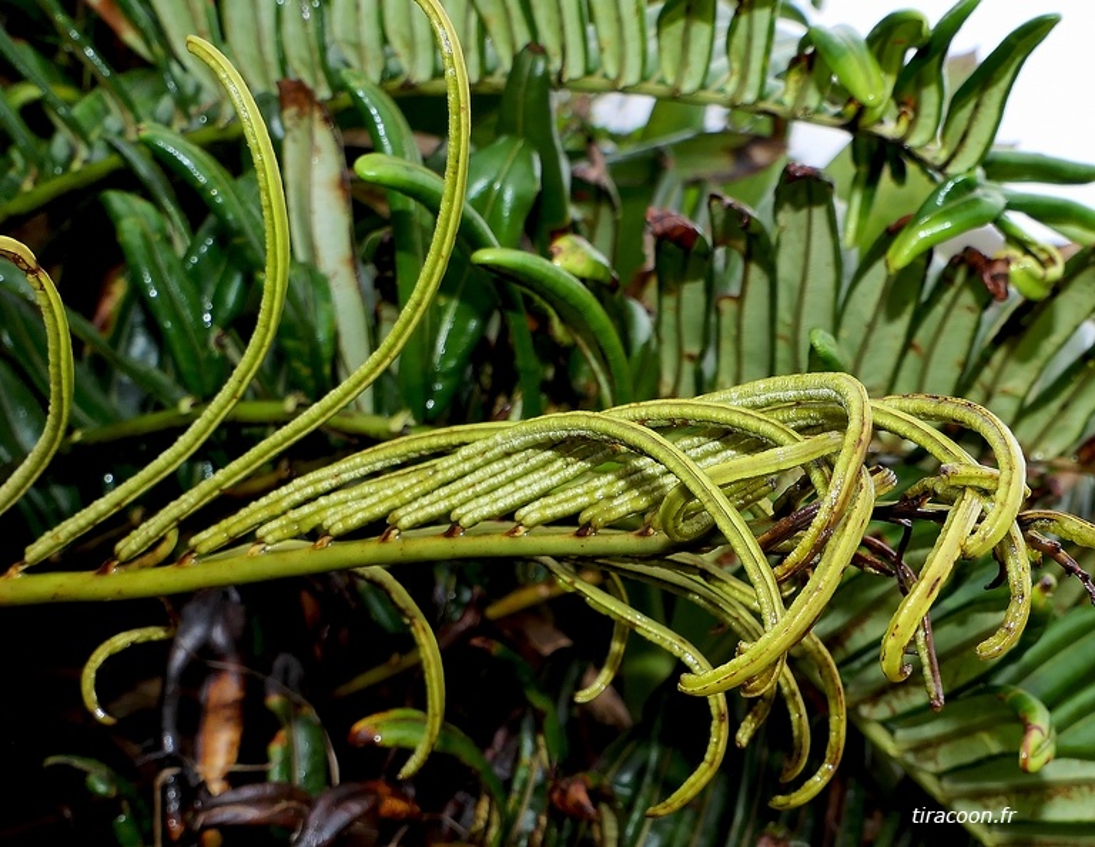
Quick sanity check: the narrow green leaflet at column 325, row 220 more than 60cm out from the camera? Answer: No
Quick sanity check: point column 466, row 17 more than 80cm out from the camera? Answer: No
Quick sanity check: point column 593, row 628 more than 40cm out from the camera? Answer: No
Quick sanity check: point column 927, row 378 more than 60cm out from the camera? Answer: No
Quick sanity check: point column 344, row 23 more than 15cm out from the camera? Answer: Yes
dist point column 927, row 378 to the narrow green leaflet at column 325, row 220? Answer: Roughly 121mm
